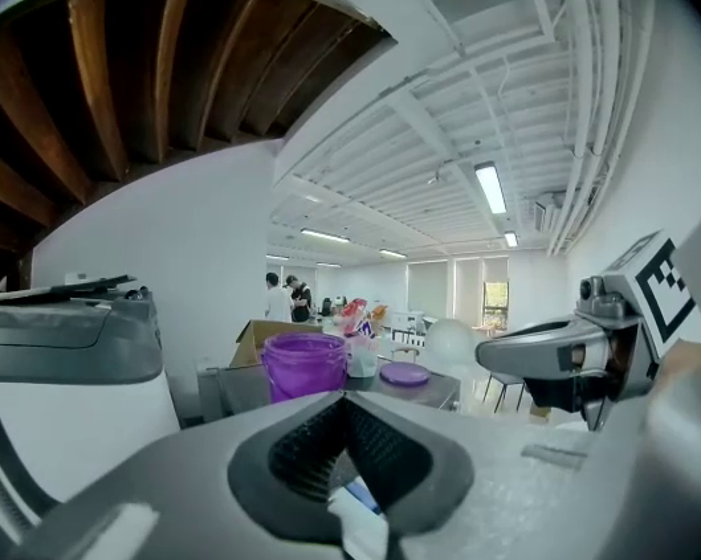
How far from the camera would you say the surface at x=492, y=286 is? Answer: ~4.60m
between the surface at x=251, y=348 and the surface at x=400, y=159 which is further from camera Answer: the surface at x=400, y=159
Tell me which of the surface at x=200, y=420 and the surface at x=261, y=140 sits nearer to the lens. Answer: the surface at x=200, y=420
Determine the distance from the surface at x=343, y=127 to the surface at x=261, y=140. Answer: ~0.69m
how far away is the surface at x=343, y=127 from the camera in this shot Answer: ~1.33m
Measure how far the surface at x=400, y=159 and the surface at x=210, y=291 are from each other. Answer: ~2.24m
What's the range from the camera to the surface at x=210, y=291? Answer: ~1.26m
